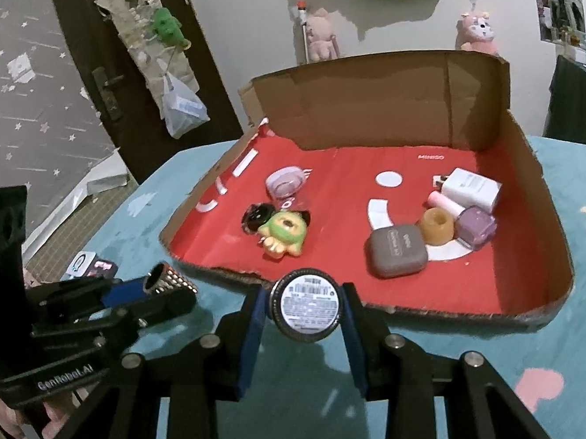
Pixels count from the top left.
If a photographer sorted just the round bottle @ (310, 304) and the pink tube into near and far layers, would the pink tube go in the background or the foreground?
The background.
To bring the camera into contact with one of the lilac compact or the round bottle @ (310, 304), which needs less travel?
The round bottle.
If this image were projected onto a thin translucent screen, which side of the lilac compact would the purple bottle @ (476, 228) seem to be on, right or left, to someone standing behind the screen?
Left.
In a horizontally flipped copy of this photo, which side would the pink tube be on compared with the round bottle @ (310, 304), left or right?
Left.
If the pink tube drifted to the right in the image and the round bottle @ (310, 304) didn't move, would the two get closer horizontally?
No.
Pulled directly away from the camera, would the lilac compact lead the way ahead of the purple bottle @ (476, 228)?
Yes.
